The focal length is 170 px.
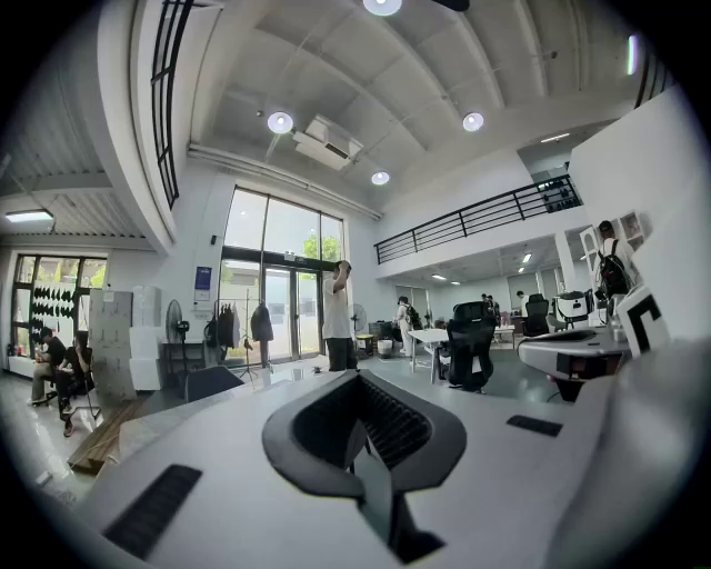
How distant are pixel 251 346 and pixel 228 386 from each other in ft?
9.064

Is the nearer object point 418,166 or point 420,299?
point 418,166

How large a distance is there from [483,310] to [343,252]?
446.4 cm

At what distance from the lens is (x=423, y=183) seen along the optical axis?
4.561 meters

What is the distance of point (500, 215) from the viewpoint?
305.6 centimetres

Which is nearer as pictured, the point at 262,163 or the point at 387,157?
the point at 262,163

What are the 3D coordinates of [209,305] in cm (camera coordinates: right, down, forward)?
(-279.2, 31.5, 262.1)

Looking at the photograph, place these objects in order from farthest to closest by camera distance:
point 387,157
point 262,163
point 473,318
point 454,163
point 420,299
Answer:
point 420,299, point 387,157, point 454,163, point 262,163, point 473,318

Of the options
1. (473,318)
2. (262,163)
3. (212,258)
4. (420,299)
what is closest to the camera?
(473,318)

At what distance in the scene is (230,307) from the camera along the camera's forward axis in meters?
2.726

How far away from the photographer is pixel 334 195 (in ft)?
15.077

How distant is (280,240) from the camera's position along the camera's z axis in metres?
4.017

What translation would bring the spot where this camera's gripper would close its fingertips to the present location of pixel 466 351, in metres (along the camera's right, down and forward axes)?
(1.067, 0.557, 1.282)

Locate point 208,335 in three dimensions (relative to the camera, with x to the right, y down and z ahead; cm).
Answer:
(-272.9, 86.6, 247.8)

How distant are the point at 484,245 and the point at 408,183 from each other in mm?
3152

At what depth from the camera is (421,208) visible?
15.393 ft

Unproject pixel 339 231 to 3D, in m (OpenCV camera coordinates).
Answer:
(-0.513, -1.899, 5.392)

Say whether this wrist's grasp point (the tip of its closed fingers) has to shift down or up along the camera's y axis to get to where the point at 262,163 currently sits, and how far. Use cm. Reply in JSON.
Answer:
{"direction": "up", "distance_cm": 304.7}

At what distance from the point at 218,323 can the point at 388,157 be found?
19.742 feet

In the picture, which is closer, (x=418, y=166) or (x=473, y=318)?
(x=473, y=318)

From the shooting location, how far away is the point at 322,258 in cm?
481.1

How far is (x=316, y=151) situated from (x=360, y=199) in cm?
236.0

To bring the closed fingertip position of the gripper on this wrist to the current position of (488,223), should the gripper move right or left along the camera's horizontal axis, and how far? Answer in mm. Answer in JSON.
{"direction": "right", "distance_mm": 3258}

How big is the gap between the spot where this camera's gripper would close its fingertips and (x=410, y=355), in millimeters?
4270

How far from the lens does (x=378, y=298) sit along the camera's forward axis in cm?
563.8

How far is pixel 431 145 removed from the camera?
385.2cm

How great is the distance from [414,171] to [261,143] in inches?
178.98
